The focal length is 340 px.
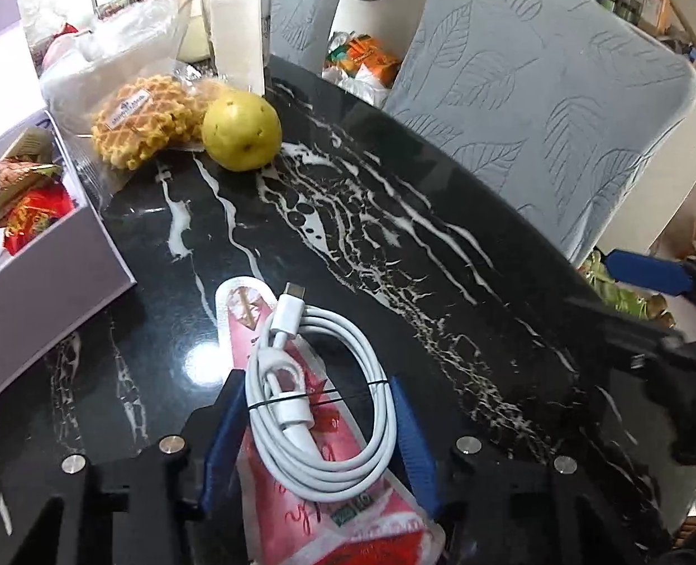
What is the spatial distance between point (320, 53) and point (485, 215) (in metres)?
0.509

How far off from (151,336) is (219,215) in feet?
0.283

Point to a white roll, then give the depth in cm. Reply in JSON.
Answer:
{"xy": [237, 35], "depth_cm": 24.3}

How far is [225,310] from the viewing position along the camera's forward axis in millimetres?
152

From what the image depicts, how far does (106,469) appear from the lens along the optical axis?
6.1 centimetres

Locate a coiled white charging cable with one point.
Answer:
(324,403)

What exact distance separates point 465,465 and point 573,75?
1.562ft

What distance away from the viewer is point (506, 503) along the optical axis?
0.186 ft

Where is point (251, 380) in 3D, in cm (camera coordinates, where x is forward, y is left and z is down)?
(10.4, 3.1, 3.1)

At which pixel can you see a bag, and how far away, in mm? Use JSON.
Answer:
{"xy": [139, 124], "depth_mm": 194}

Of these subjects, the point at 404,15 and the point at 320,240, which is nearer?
the point at 320,240

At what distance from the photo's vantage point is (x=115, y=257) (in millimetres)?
141

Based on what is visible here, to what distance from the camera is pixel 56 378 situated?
0.121m

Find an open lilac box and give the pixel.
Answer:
(11, 325)

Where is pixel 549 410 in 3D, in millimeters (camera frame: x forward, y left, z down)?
(138, -100, 61)

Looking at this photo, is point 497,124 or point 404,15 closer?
point 497,124

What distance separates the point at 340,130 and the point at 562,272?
0.203 meters

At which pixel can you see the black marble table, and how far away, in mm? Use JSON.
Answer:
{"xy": [430, 269], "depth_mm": 182}

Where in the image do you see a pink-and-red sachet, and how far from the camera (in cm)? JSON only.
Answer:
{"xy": [346, 554], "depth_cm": 9.3}

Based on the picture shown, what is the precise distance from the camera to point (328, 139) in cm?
25.6

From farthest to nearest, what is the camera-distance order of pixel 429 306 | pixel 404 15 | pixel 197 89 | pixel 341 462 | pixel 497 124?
pixel 404 15 > pixel 497 124 > pixel 197 89 > pixel 429 306 > pixel 341 462

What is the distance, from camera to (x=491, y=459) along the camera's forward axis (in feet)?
0.235

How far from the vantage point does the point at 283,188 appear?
0.699ft
